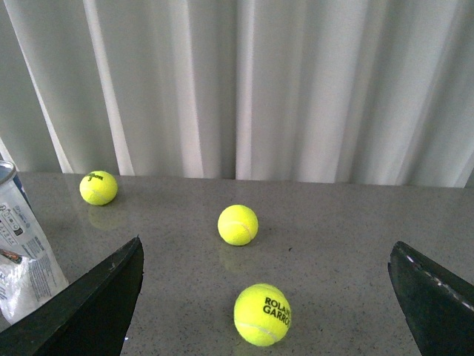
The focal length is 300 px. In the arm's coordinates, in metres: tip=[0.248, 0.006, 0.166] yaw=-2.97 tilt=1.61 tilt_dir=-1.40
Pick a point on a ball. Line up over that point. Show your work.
Ball: at (262, 311)
Going straight down, the gripper lands: below the picture
Gap right in the picture ≈ 0.014 m
Gap up in the picture ≈ 0.147 m
Picture right, in the arm's axes = (cos(yaw), sin(yaw)) = (cos(-2.97), sin(-2.97)) = (-0.985, -0.171)
Picture up, in the arm's axes = (-sin(yaw), cos(yaw)) = (0.171, -0.985)
Move = gap right * picture right + gap up * picture up = 0.014 * (-0.985, -0.171) + 0.147 * (0.171, -0.985) = (0.011, -0.147) m
Goal = tip + move = (0.248, 0.006) + (0.011, -0.147) = (0.259, -0.141) m
Length of the move = sqrt(0.011^2 + (-0.147)^2) = 0.147 m
Already lined up (within 0.02 m)? 0.147 >= 0.02, so no
